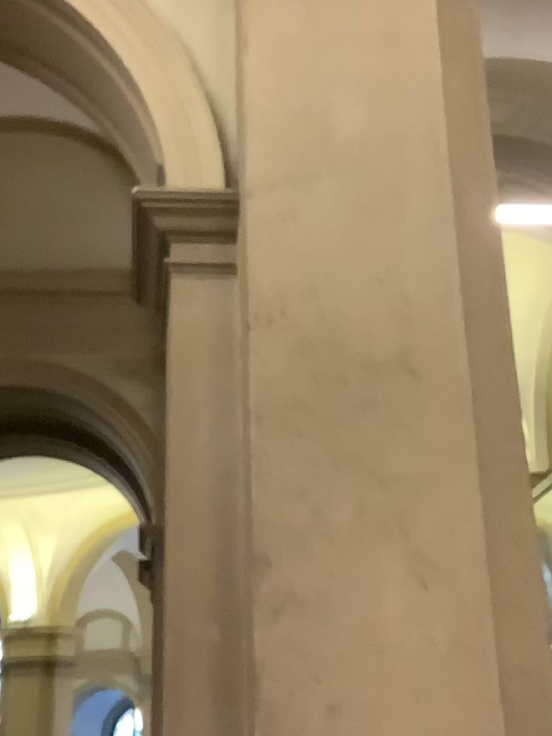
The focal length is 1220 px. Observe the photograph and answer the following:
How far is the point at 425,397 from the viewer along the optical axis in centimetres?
288

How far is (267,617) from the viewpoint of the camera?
9.11 ft

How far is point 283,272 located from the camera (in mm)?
2962

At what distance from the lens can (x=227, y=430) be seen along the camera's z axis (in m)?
2.92

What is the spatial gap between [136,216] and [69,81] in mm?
694

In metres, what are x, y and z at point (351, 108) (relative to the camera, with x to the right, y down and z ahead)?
(0.20, -0.67, 3.13)

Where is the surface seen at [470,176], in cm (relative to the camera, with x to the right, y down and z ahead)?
(51, -50, 318)

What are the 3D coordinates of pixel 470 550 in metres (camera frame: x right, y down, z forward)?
(0.45, 0.42, 2.82)

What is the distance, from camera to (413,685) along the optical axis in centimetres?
266

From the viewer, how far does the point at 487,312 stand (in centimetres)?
312

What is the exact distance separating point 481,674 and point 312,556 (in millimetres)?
450

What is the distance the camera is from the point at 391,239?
118 inches

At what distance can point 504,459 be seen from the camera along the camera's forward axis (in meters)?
3.05

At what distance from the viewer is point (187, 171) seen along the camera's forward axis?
126 inches
